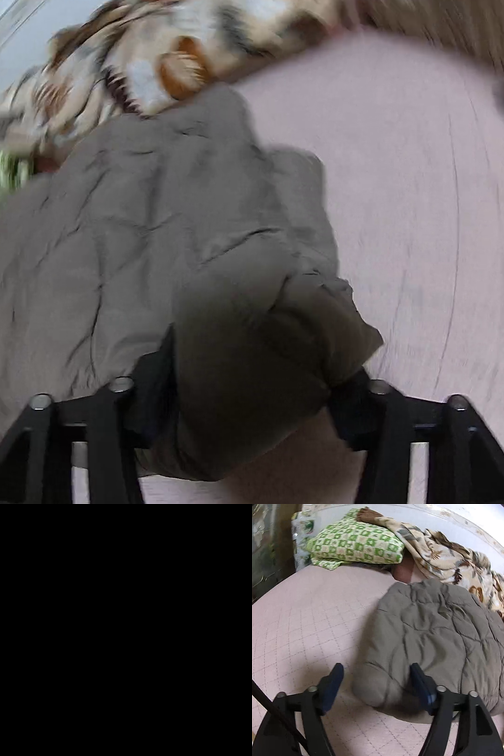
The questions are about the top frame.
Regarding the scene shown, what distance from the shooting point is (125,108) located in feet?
1.58

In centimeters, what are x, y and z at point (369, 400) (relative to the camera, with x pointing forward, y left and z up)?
(7.2, -3.5, -4.4)

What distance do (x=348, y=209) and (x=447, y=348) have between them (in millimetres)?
124

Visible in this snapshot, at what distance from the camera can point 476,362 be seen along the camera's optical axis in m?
0.11

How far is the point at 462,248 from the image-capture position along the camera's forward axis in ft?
0.49

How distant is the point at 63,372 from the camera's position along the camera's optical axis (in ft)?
0.38

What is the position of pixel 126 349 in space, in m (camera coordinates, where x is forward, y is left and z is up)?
(0.114, 0.056, -0.044)

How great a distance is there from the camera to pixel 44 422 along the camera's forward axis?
2.06 inches

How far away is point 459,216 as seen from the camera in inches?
6.40

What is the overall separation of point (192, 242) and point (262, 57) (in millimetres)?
463

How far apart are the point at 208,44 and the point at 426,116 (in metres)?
0.38

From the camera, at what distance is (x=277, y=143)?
29.7 cm

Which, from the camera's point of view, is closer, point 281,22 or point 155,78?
point 281,22

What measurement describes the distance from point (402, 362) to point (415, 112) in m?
0.26

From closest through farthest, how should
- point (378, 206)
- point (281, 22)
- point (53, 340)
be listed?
point (53, 340)
point (378, 206)
point (281, 22)

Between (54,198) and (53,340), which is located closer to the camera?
(53,340)

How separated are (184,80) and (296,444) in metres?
0.55

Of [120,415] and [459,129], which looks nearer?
[120,415]

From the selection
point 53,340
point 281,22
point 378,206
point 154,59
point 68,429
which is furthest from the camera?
point 154,59

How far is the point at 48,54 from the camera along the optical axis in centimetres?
47.8

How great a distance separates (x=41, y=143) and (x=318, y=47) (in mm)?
625

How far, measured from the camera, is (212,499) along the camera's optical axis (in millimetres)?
121

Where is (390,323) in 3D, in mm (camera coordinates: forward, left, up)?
(148, -80, -41)
